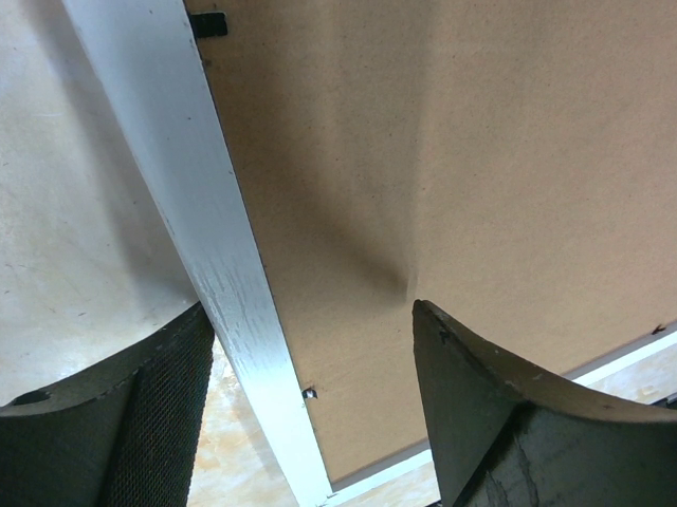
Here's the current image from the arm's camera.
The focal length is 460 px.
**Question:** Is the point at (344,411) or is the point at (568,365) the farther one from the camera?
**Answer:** The point at (568,365).

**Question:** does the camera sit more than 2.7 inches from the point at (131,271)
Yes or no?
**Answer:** Yes.

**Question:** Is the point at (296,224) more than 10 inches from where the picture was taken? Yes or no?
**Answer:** No.

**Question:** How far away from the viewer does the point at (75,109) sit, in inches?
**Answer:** About 3.9 inches.

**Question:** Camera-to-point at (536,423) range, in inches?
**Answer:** About 2.7 inches.

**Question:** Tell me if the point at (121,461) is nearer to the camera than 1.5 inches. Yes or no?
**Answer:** No.

